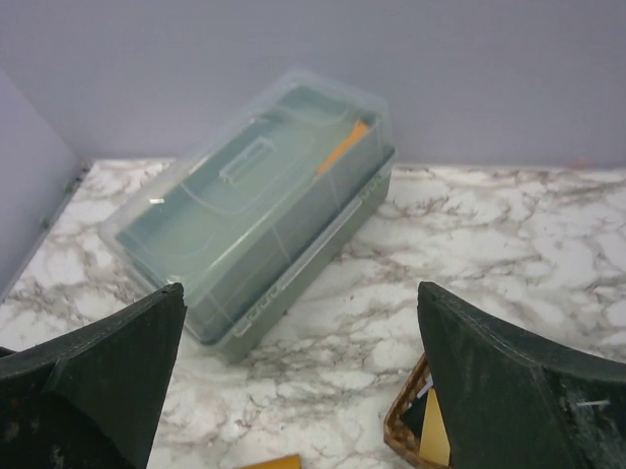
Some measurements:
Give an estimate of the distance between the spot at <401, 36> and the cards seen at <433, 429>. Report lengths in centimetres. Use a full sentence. The direct distance between the spot at <401, 36> and the cards seen at <433, 429> works out to 54.4cm.
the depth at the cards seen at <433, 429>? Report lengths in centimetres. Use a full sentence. From where the picture was taken, the cards seen at <433, 429> is about 49.2cm away.
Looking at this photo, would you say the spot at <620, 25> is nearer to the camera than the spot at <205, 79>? Yes
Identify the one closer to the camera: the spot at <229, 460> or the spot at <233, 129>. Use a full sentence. Of the spot at <229, 460> and the spot at <233, 129>, the lower depth value goes to the spot at <229, 460>.
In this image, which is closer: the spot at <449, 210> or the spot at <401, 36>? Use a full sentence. Between the spot at <401, 36> and the spot at <449, 210>, the nearer to the camera turns out to be the spot at <401, 36>.
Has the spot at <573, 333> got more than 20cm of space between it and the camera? Yes
